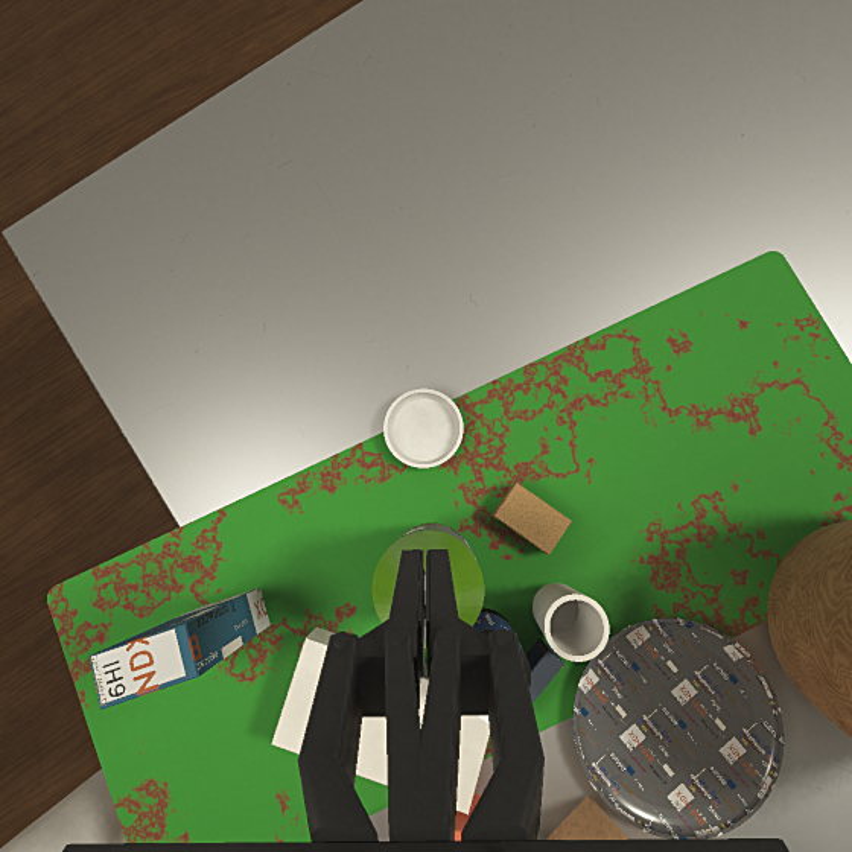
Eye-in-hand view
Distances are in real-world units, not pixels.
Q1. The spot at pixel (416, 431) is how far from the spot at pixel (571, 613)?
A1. 186 mm

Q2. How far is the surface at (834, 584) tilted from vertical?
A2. 4°

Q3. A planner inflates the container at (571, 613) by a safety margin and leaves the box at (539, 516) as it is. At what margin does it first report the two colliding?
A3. 23 mm

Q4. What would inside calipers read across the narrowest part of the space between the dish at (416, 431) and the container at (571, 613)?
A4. 123 mm

